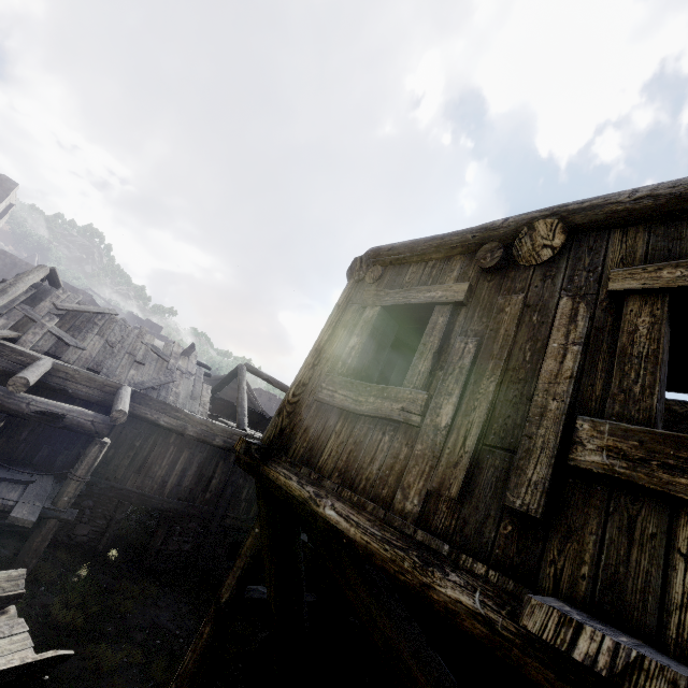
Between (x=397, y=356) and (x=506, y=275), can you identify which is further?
(x=397, y=356)

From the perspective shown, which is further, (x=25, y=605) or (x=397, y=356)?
(x=25, y=605)

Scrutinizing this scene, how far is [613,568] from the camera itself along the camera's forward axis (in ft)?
5.43

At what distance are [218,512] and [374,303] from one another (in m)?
12.2

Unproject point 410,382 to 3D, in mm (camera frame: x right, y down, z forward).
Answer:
(579, 334, 3014)

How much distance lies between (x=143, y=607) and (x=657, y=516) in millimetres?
12781

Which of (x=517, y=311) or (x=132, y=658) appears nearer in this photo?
(x=517, y=311)

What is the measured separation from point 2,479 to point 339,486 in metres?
10.7

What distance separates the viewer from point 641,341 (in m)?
2.07

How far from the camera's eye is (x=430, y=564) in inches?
81.4

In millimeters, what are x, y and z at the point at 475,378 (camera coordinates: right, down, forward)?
(1016, 270, 2654)

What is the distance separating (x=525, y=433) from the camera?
84.3 inches

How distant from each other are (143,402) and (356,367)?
10.9 metres

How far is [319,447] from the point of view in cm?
332

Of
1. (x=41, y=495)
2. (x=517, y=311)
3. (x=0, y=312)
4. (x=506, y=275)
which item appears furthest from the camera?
(x=0, y=312)

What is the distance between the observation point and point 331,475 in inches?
119

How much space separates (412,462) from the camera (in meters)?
2.56

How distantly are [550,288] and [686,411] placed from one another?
15.6 ft

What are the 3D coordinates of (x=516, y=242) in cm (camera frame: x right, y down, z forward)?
(154, -91, 307)

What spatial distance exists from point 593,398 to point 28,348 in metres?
14.3

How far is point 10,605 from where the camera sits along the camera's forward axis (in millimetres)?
6031

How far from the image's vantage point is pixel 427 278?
3.70 meters

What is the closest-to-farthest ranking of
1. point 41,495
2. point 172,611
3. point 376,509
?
point 376,509 < point 41,495 < point 172,611
